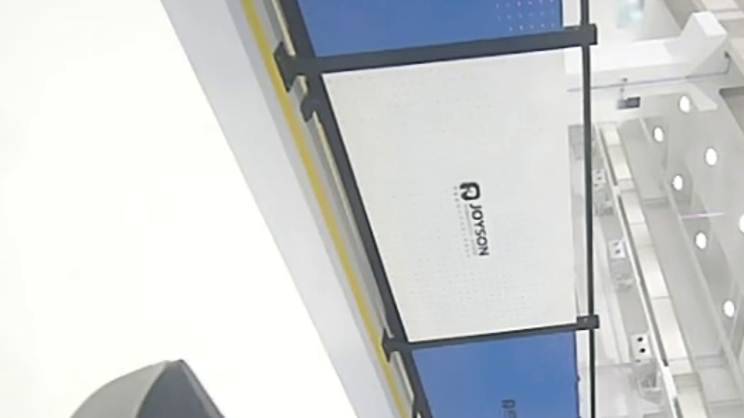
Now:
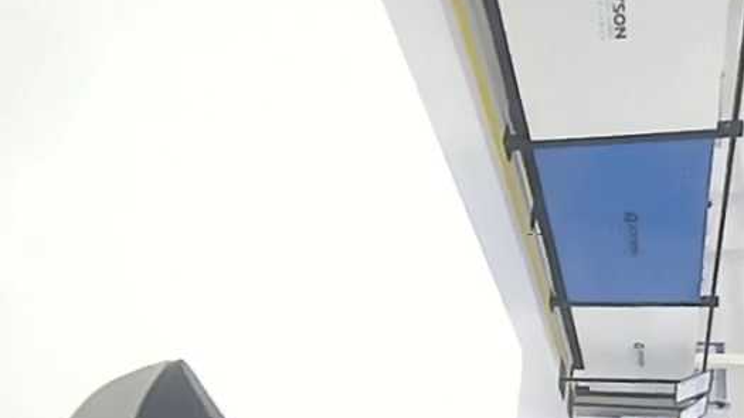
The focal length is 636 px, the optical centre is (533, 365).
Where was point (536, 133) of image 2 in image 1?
[413, 336]
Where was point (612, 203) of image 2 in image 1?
[490, 392]
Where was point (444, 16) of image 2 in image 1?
[323, 244]
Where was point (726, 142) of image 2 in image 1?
[586, 333]
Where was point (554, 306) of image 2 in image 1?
out of view
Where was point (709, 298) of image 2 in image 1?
out of view
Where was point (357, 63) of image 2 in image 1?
[289, 355]
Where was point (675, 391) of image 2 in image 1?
out of view
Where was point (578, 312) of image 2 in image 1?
out of view
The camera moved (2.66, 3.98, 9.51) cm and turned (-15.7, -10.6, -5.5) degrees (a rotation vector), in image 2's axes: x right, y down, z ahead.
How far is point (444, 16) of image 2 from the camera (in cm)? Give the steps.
Same point in image 1: (323, 244)
Lens distortion: small
Without the rotation = (323, 244) rotated by (15.7, 10.6, 5.5) degrees = (456, 42)
Disparity in y = 42 - 16 = 26 px
Pixels from centre = 42 - 365 = -323 px
Depth = (focal length * move down - pixels from centre * move ahead) / disparity = (636 * 3.98 - (-323) * 9.51) / 26 = (2531.28 - (-3071.73)) / 26 = 5603.01 / 26 = 215.5 cm
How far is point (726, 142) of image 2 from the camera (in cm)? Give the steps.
Same point in image 1: (586, 333)
Lens distortion: small
Without the rotation = (586, 333) rotated by (15.7, 10.6, 5.5) degrees = (727, 158)
Disparity in y = 158 - 142 = 16 px
Pixels from centre = 158 - 365 = -207 px
Depth = (focal length * move down - pixels from centre * move ahead) / disparity = (636 * 3.98 - (-207) * 9.51) / 16 = (2531.28 - (-1968.57)) / 16 = 4499.85 / 16 = 281.2 cm
